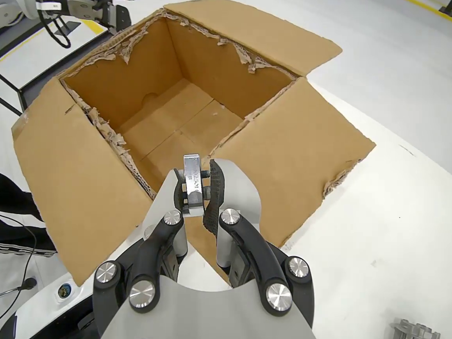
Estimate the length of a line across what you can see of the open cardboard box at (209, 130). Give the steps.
Real size: about 37.1 cm
Opposite edges: (32, 193), (317, 92)
Size in the image = sqrt((317 - 32)^2 + (193 - 92)^2) = 302 px
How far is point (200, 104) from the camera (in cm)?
44.1
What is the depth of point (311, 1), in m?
1.715
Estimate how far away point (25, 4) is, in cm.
25.6
